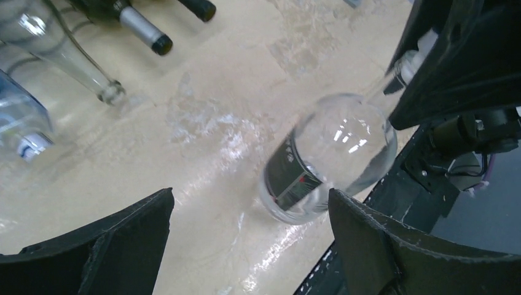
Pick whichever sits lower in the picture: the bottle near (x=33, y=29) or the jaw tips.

the jaw tips

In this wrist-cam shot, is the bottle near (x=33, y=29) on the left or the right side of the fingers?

left

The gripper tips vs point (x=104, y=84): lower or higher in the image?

lower

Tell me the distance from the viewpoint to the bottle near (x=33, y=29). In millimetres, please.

around 312 mm

